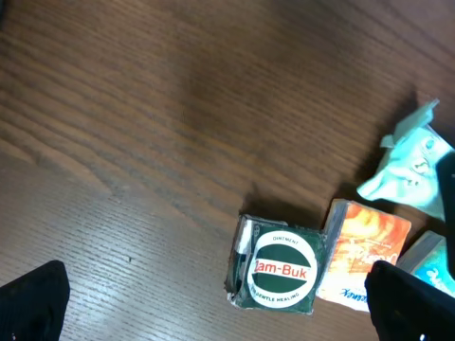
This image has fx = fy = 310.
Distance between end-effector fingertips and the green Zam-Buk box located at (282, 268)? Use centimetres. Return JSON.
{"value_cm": 13.3}
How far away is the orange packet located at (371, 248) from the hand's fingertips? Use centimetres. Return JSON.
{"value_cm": 17.1}
